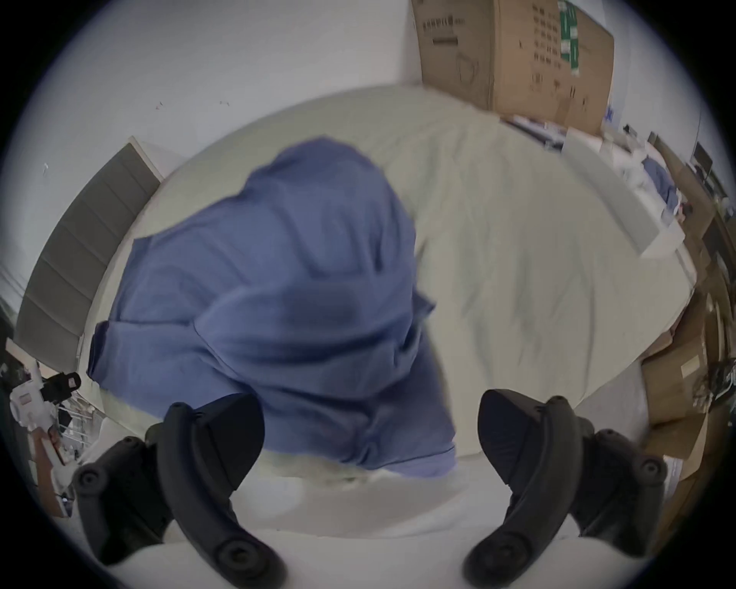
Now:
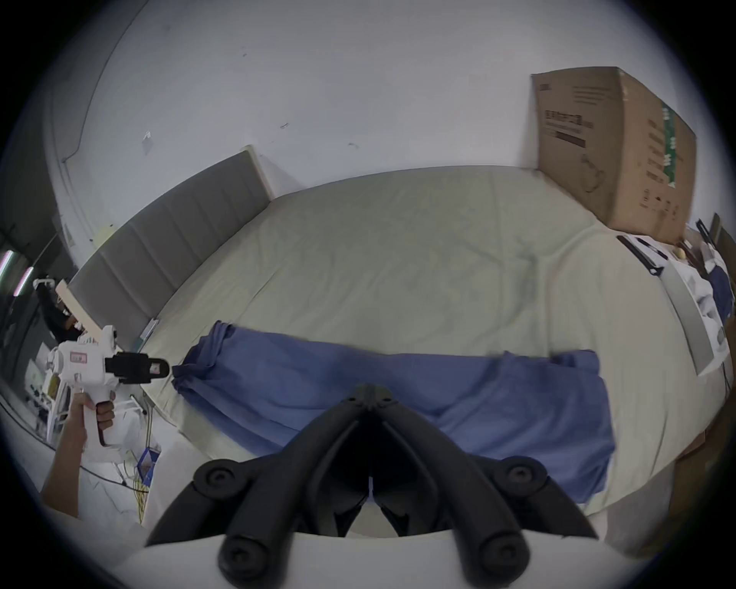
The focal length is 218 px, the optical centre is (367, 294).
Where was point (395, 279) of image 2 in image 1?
[221, 210]
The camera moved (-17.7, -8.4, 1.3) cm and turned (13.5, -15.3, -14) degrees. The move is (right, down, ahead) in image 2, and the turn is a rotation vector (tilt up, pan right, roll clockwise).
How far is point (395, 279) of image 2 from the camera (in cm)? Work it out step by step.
Match in image 1: (221, 210)
Lens distortion: too large to triangulate
Estimated depth ≈ 38.1 cm
